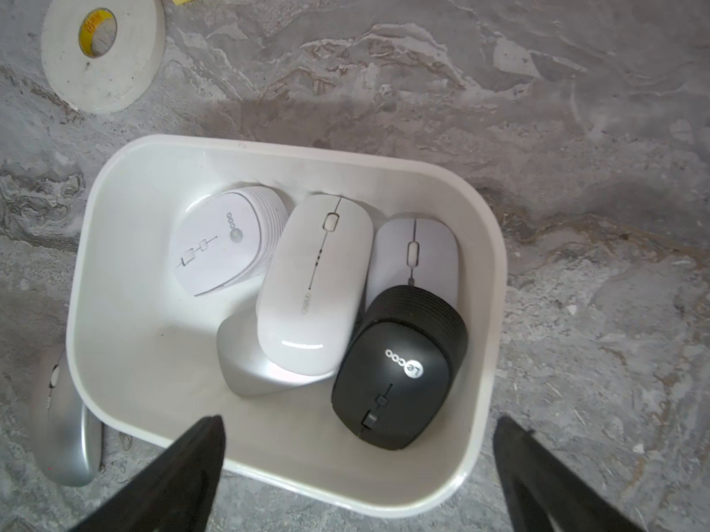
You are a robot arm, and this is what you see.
What's the depth of the surface at [466, 438] in this frame?
A: 144mm
B: 68mm
C: 304mm
A: 144mm
Estimate the camera's range to the black mouse @ [399, 369].
A: 156mm
B: 316mm
C: 1305mm
D: 642mm
A: 156mm
Range to the surface at [428, 265]?
A: 187mm
B: 118mm
A: 187mm
I need to know: is the glossy white mouse @ [313, 286] nearer the camera than the flat white mouse @ [222, 240] is?
A: No
B: Yes
B: Yes
Is the surface at [78, 203] farther from the camera than the surface at [426, 126], or is it the other way around?
A: the surface at [426, 126]
B: the surface at [78, 203]
B: the surface at [78, 203]
Are the camera and the pale grey mouse @ [414, 249] separated by more than 110mm?
A: Yes
B: No
A: Yes
Depth reading at the surface at [232, 228]?
A: 146mm
B: 208mm
B: 208mm
